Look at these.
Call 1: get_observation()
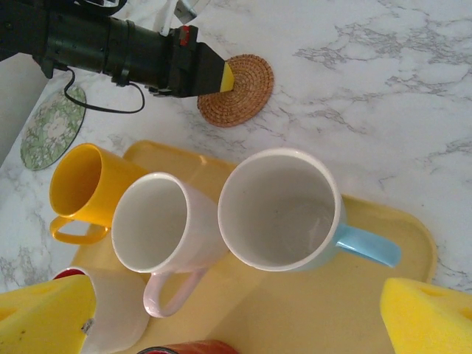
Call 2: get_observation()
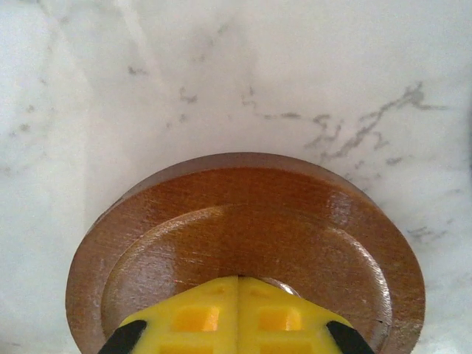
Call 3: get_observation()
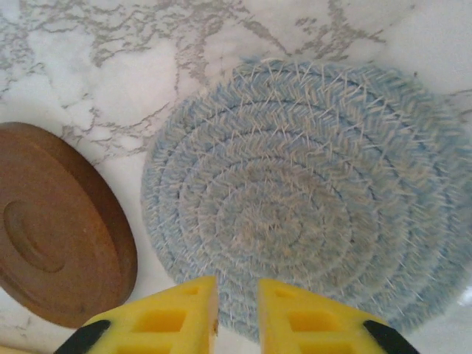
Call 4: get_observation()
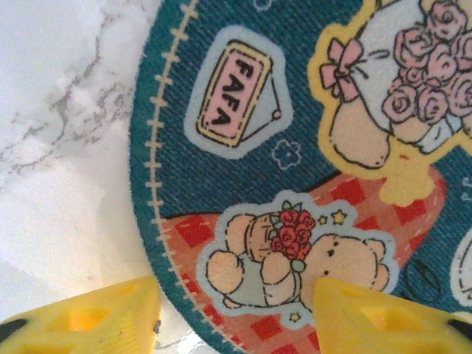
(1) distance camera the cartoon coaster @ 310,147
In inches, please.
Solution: It's roughly 3.1 in from the lens.
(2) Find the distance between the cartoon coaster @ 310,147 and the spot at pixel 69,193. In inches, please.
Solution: 2.7 in or so.
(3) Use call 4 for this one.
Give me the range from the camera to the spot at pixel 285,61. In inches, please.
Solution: The camera is 2.9 in from the spot at pixel 285,61.
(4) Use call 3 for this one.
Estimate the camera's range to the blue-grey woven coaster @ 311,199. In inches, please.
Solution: 3.5 in.
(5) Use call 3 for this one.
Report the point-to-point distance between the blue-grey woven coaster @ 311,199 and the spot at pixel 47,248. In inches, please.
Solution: That's roughly 5.1 in.
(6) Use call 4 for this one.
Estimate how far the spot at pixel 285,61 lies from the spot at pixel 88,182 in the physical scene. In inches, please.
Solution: Around 2.4 in, point to point.
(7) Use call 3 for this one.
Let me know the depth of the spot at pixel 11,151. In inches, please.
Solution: It's about 4.8 in away.
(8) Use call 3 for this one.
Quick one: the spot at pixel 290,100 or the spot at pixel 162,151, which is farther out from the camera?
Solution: Farther: the spot at pixel 162,151
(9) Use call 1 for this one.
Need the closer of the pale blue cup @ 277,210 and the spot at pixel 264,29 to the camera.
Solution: Should be the pale blue cup @ 277,210.
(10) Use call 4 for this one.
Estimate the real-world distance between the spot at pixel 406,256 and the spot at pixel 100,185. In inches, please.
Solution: It comes to 3.8 in.
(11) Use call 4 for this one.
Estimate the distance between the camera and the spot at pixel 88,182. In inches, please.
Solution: 3.2 in or so.
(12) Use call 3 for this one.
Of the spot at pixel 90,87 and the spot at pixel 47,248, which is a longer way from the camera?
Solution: The more distant is the spot at pixel 47,248.
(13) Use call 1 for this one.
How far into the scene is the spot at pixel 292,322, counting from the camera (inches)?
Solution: Depth: 10.1 in.
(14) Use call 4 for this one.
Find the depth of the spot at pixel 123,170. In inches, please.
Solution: It's roughly 3.2 in from the lens.
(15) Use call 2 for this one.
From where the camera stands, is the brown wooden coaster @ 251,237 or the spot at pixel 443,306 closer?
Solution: The brown wooden coaster @ 251,237 sits closer.
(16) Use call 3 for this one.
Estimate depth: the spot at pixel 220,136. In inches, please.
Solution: Approximately 3.7 in.
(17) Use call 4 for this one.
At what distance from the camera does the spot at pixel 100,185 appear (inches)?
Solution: I'd estimate 3.2 in.
